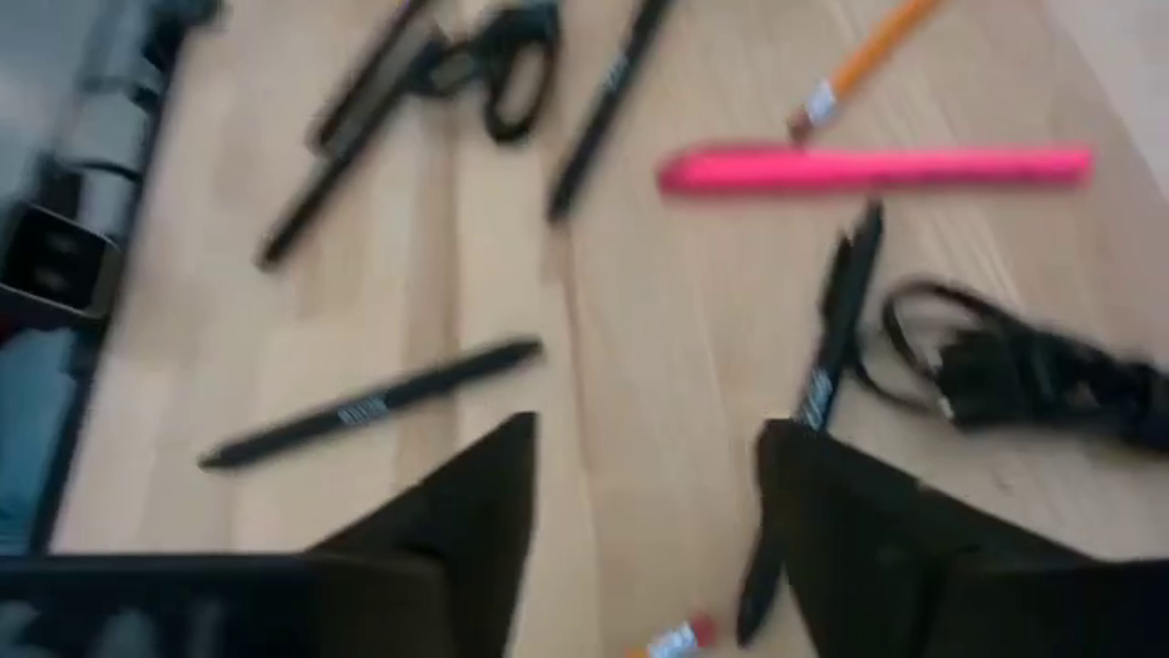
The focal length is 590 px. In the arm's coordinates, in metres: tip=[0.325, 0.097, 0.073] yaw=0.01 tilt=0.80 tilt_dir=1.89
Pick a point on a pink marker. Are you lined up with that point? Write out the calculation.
Pink marker: at (720, 170)
Going straight down, the gripper lands at: (703, 490)
Gap right in the picture ~ 0.015 m
Gap up in the picture ~ 0.112 m
Picture right, in the arm's axes = (cos(yaw), sin(yaw)) = (cos(0.01), sin(0.01)) = (1.000, 0.010)
Picture up, in the arm's axes = (-sin(yaw), cos(yaw)) = (-0.010, 1.000)
Move = gap right * picture right + gap up * picture up = 0.015 * (1.000, 0.010) + 0.112 * (-0.010, 1.000) = (0.014, 0.112) m
New position = tip + move = (0.325, 0.097) + (0.014, 0.112) = (0.339, 0.209) m
Distance to move = sqrt(0.014**2 + 0.112**2) = 0.113 m
Lined up (within 0.02 m)? 0.113 >= 0.02, so no
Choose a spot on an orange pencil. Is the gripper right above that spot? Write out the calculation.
Orange pencil: at (833, 90)
Going straight down, the gripper lands at: (703, 490)
Gap right in the picture ~ 0.058 m
Gap up in the picture ~ 0.143 m
Picture right, in the arm's axes = (cos(yaw), sin(yaw)) = (cos(0.01), sin(0.01)) = (1.000, 0.010)
Picture up, in the arm's axes = (-sin(yaw), cos(yaw)) = (-0.010, 1.000)
Move = gap right * picture right + gap up * picture up = 0.058 * (1.000, 0.010) + 0.143 * (-0.010, 1.000) = (0.057, 0.144) m
New position = tip + move = (0.325, 0.097) + (0.057, 0.144) = (0.382, 0.241) m
Distance to move = sqrt(0.057**2 + 0.144**2) = 0.155 m
Lined up (within 0.02 m)? 0.155 >= 0.02, so no
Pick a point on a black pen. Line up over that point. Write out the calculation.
Black pen: at (853, 264)
Going straight down, the gripper lands at: (703, 490)
Gap right in the picture ~ 0.053 m
Gap up in the picture ~ 0.068 m
Picture right, in the arm's axes = (cos(yaw), sin(yaw)) = (cos(0.01), sin(0.01)) = (1.000, 0.010)
Picture up, in the arm's axes = (-sin(yaw), cos(yaw)) = (-0.010, 1.000)
Move = gap right * picture right + gap up * picture up = 0.053 * (1.000, 0.010) + 0.068 * (-0.010, 1.000) = (0.052, 0.069) m
New position = tip + move = (0.325, 0.097) + (0.052, 0.069) = (0.377, 0.166) m
Distance to move = sqrt(0.052**2 + 0.069**2) = 0.086 m
Lined up to begin with (within 0.02 m)? 0.086 >= 0.02, so no
